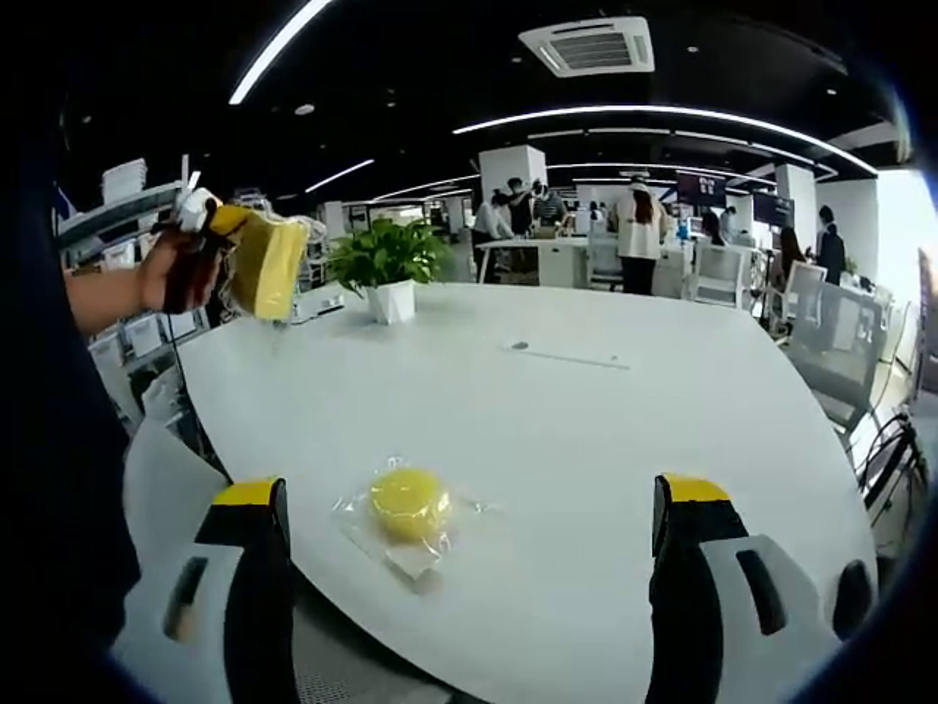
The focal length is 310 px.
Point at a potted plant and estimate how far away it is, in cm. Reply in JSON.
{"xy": [383, 260], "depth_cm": 77.9}
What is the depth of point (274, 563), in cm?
5.4
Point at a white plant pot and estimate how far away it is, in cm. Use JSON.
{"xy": [392, 307], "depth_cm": 91.3}
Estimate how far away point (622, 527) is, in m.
0.246
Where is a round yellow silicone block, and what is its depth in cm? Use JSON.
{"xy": [412, 505], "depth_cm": 26.5}
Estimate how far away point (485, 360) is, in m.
0.638
